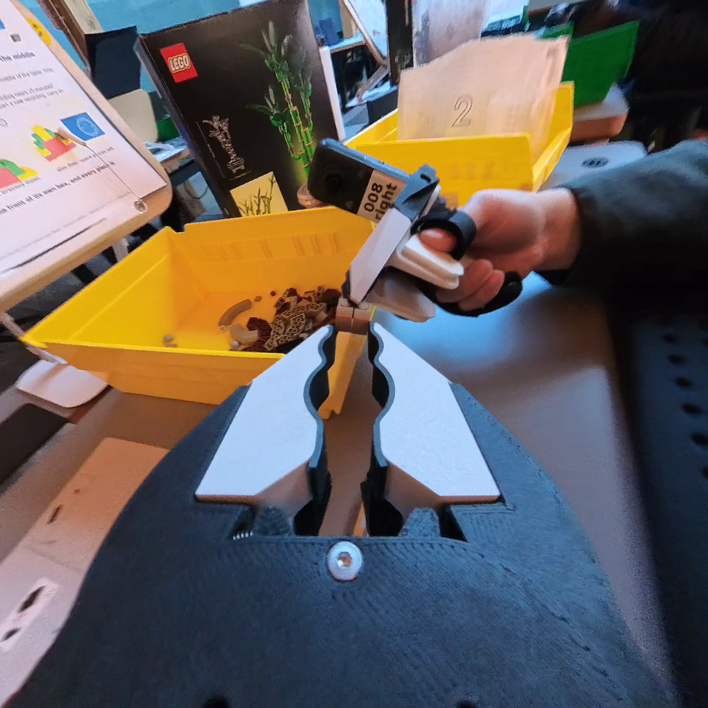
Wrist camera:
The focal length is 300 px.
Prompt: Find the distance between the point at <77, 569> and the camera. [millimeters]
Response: 221 millimeters.

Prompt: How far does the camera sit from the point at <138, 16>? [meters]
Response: 3.387 meters.

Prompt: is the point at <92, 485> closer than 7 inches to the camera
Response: No.

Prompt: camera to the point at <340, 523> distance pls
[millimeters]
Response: 208 millimeters.

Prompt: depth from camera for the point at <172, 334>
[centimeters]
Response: 40.0 centimeters.

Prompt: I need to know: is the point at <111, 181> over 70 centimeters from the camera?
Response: No.

